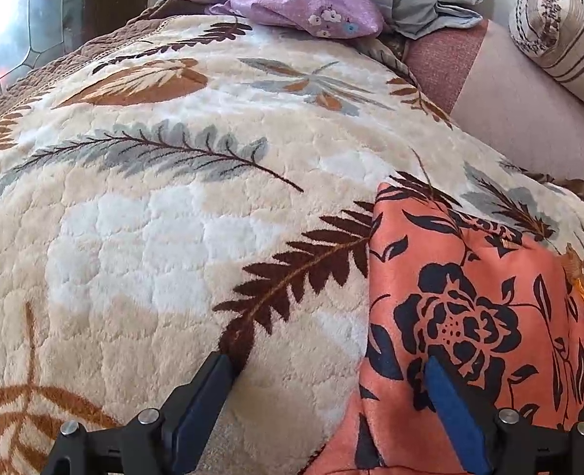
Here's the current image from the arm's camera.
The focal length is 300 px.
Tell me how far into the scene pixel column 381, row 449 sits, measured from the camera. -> 3.2 in.
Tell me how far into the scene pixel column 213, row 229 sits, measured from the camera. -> 6.1 in.
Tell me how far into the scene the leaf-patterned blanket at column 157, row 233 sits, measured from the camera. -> 5.8 in.
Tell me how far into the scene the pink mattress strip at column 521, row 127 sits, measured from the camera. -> 13.1 in.
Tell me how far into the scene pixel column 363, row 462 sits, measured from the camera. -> 3.1 in.
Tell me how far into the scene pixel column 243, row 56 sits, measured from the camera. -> 12.3 in.
